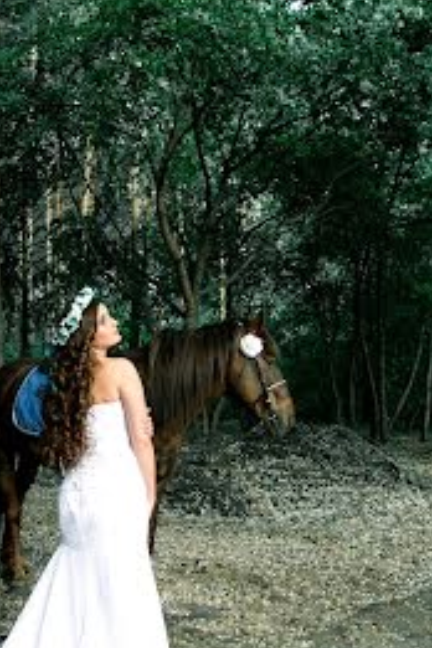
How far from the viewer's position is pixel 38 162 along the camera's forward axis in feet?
55.1

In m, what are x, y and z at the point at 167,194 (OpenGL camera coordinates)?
(-0.87, 2.30, -16.33)

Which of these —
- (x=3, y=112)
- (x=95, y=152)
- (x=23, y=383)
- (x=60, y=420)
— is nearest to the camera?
(x=60, y=420)

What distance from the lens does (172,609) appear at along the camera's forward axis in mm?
6878

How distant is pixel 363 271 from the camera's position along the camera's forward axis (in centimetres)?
1908

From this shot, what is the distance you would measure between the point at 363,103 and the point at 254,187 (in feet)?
9.34

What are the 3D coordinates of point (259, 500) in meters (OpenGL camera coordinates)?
(0.53, -2.23, -12.05)

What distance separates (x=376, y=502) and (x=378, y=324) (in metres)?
6.05

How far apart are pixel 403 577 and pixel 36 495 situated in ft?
16.4

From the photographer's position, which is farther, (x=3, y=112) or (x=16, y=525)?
(x=3, y=112)

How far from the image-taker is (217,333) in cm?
800

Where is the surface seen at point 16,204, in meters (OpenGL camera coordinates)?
(-3.80, 2.27, -17.24)

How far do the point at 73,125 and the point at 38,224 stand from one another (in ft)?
23.6

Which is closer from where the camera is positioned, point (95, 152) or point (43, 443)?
point (43, 443)

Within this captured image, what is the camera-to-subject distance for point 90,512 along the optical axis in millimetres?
3887

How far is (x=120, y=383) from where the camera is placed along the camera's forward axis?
4111 mm

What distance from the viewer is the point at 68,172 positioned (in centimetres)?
1649

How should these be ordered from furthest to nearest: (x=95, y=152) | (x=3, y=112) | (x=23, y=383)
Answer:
1. (x=95, y=152)
2. (x=3, y=112)
3. (x=23, y=383)

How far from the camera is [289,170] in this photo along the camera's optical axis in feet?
53.4

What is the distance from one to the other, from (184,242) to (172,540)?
8.82m

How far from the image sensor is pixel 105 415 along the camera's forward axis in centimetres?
403

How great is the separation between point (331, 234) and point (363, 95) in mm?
4486

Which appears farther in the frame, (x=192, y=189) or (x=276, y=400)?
(x=192, y=189)
